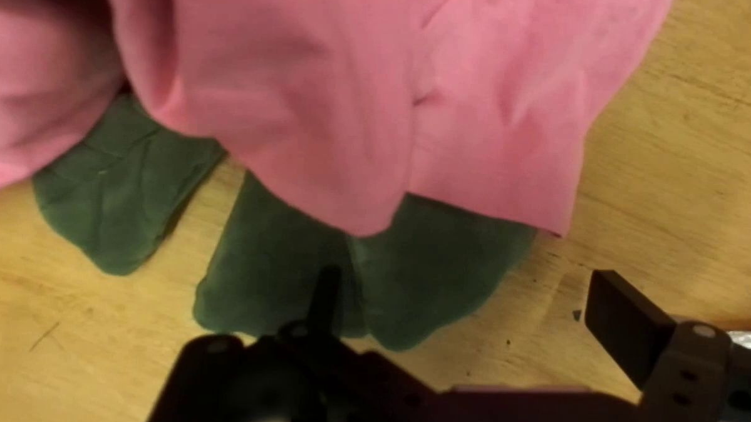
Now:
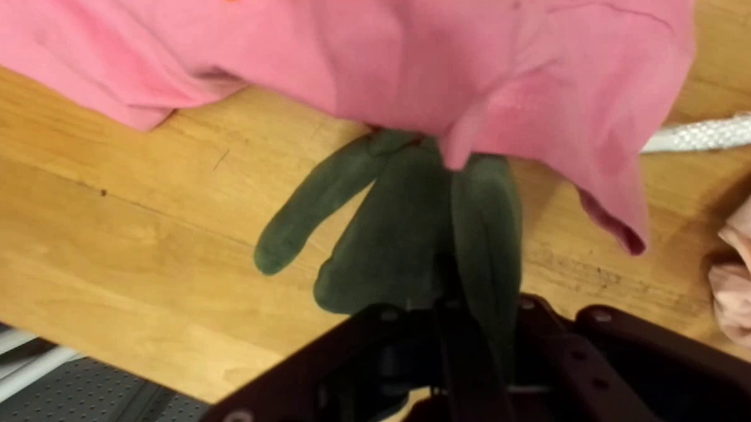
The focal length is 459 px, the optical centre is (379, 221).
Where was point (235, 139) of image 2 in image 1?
[70, 306]
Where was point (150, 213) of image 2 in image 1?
out of view
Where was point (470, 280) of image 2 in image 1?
on the gripper
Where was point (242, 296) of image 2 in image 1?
out of view
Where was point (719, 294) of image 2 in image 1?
out of view
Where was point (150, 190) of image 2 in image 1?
out of view
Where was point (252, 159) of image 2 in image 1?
[97, 337]
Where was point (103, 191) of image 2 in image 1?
out of view
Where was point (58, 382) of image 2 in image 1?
out of view
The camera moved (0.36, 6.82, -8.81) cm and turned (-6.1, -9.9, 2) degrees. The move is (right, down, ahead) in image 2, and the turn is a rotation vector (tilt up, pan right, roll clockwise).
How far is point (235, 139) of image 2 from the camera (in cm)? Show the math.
Match in image 1: (70, 306)
Lens distortion: small
With the camera's turn undone = (70, 306) rotated by (6.1, 9.9, -2) degrees = (179, 259)
Parallax in y = 259 − 139 = 120 px
Pixels from centre = 259 − 221 = 38 px
Depth = (focal length × move down − pixels from centre × move ahead) / parallax = (459 × 6.82 − 38 × (-8.81)) / 120 = (3130.38 − (-334.78)) / 120 = 3465.16 / 120 = 28.9 cm
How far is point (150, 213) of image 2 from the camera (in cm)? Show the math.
Match in image 1: out of view, so can't triangulate
Estimated depth ≈ 31.7 cm
